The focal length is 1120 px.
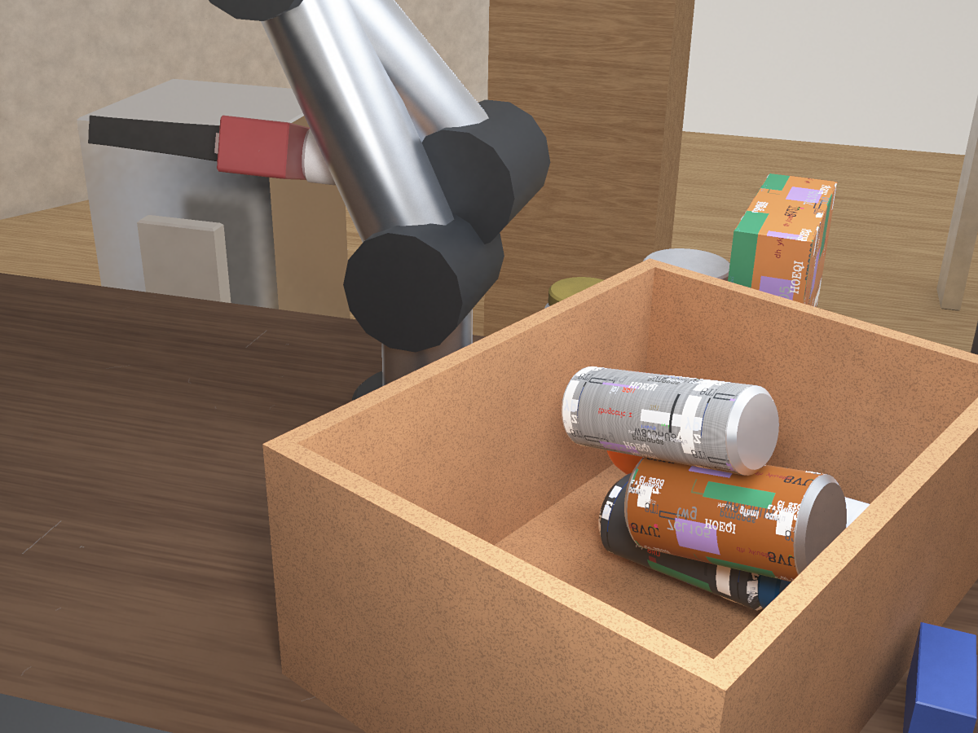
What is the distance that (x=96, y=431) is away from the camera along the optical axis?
987mm

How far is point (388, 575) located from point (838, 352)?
0.394 meters

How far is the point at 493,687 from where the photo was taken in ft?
1.884

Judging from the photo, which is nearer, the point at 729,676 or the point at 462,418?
the point at 729,676

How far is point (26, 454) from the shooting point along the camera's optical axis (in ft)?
3.119

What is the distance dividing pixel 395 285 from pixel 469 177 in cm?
10.7

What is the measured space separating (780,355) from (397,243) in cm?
30.4

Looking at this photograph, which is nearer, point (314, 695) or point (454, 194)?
point (314, 695)

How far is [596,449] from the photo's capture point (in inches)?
36.06

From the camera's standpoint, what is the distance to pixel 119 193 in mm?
2040

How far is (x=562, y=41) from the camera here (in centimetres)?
260.5

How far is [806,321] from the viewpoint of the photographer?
824 mm

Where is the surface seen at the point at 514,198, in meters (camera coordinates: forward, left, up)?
(0.898, -0.021, 0.135)

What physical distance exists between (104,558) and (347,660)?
0.849 feet

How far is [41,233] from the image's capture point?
3865 mm

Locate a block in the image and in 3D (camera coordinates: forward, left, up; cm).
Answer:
(941, 682), at (65.0, -26.2, -18.3)

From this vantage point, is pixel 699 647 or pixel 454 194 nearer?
pixel 699 647

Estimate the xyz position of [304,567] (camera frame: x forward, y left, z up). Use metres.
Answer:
(0.656, 0.108, -0.117)
